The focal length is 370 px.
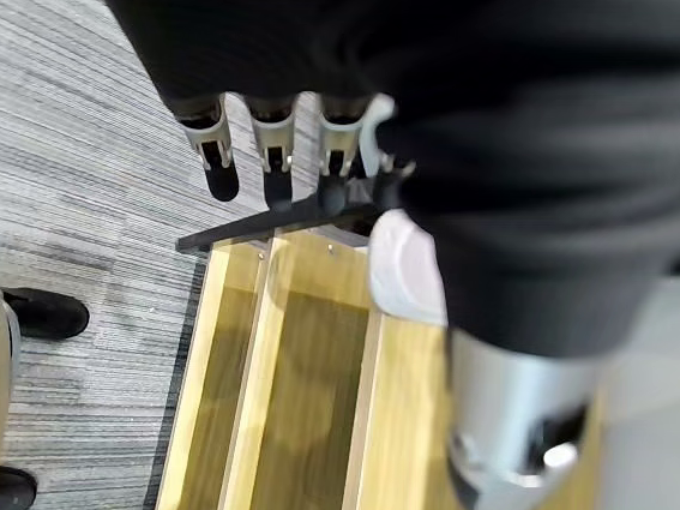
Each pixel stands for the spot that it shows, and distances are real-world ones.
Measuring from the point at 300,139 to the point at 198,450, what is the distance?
0.619 m

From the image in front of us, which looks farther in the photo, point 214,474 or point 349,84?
point 214,474

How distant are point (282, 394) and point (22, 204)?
44.4 centimetres

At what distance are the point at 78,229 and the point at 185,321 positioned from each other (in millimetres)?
214

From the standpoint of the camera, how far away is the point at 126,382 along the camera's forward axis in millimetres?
577

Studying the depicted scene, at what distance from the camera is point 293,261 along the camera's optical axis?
45.2 cm

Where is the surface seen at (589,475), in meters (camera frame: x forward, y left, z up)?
(0.343, -0.231, -0.205)

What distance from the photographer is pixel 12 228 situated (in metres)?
0.500

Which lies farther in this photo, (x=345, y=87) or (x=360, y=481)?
(x=360, y=481)

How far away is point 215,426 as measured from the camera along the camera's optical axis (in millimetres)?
565

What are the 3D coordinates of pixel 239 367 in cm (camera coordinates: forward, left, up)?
(59.3, 16.3, -18.3)

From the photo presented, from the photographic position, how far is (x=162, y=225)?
24.54 inches

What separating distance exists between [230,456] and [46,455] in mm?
317

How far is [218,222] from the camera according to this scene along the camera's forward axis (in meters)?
0.688

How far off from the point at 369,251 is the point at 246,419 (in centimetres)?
25.5

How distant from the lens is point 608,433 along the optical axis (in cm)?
34.9

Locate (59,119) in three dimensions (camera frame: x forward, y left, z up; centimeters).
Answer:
(54.0, 40.7, 19.7)

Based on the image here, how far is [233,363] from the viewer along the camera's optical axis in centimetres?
58.8

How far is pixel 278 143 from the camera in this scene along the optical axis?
0.147 metres

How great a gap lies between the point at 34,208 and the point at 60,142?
0.103 m

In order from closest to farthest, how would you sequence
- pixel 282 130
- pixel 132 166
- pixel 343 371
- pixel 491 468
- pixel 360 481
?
pixel 491 468, pixel 282 130, pixel 360 481, pixel 343 371, pixel 132 166

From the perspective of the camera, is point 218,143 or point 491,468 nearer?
point 491,468

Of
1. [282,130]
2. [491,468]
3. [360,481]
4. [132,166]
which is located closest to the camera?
[491,468]
